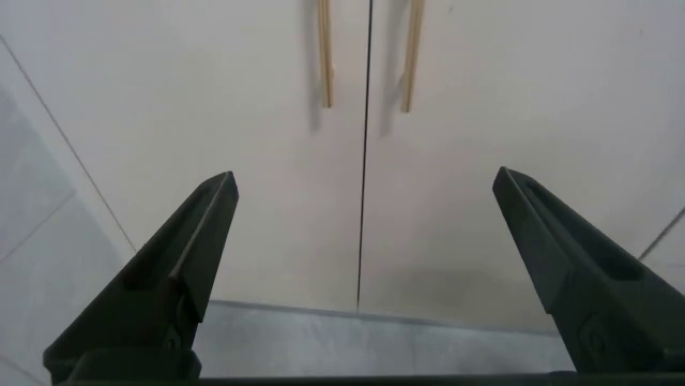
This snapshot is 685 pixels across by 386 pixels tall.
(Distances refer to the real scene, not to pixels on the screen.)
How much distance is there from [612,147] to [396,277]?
35.0cm

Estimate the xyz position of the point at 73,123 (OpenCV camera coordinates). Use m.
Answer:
(-0.332, -0.091, 0.436)

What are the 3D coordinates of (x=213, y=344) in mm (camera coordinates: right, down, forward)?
(-284, 332, 787)

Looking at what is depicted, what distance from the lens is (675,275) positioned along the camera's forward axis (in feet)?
1.708

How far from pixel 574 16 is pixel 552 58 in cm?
3.6

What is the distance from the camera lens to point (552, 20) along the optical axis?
11.95 inches

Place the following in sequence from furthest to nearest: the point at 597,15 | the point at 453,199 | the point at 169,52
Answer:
the point at 453,199 > the point at 169,52 > the point at 597,15

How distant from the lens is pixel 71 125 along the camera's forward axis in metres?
0.438

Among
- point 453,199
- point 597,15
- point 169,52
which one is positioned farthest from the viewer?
point 453,199

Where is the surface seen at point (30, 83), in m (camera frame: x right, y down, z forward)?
(-0.358, -0.132, 0.406)

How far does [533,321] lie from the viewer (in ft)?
2.094

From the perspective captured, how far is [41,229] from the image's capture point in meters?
0.487

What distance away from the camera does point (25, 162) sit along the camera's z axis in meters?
0.455

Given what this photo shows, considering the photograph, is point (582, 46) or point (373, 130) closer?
point (582, 46)

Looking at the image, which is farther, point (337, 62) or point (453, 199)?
point (453, 199)

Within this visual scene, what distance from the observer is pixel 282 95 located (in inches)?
14.97

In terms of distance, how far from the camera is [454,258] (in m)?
0.542

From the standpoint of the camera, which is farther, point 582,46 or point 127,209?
point 127,209

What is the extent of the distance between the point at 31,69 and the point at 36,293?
0.307m

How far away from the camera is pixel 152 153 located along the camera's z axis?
1.496 feet

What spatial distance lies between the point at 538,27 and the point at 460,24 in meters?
0.068

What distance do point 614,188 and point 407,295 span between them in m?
0.351

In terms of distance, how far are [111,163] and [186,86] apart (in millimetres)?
186
